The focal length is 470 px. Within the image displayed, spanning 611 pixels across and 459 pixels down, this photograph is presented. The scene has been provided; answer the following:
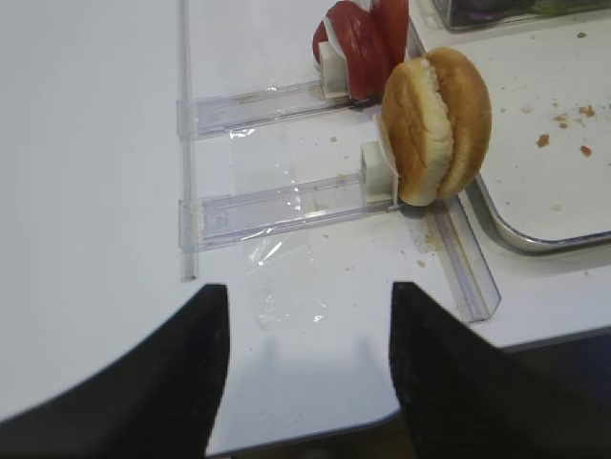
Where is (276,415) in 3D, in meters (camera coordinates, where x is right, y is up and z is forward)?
(-0.016, -0.113, 0.257)

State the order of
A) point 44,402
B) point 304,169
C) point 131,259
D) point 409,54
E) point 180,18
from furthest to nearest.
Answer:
1. point 180,18
2. point 409,54
3. point 304,169
4. point 131,259
5. point 44,402

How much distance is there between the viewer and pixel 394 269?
11.67 inches

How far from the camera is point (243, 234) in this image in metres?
0.32

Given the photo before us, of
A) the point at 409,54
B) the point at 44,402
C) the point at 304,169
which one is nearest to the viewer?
the point at 44,402

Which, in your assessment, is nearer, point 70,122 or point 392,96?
point 392,96

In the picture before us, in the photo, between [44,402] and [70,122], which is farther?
[70,122]

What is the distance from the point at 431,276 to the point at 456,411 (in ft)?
0.73

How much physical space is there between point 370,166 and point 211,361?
0.676ft

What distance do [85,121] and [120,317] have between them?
0.613 feet

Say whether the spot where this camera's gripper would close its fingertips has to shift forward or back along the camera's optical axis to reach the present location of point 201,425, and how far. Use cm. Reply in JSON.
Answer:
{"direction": "back", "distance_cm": 2.5}

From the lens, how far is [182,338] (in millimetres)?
87

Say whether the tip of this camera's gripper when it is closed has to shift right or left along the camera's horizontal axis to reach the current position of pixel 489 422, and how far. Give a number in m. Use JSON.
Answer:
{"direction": "right", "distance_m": 0.023}

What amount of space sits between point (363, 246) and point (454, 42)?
0.688 ft

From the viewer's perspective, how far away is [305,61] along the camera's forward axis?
16.17 inches

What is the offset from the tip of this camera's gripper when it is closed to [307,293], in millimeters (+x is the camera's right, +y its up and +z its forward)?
(0, -26, 173)

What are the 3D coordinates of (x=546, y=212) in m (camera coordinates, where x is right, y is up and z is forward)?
(0.155, -0.003, 0.304)

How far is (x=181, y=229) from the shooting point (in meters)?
0.33

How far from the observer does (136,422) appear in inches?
2.39

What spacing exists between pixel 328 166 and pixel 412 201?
7.9cm

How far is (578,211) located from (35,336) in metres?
0.35

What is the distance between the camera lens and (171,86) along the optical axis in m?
0.41

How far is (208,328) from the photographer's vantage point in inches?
3.87

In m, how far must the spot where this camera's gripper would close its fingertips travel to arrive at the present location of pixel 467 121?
0.17

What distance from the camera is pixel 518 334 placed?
0.27 m

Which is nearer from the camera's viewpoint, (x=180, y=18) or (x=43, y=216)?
(x=43, y=216)

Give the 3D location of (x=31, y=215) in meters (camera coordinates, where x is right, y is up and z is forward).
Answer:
(-0.203, -0.006, 0.349)
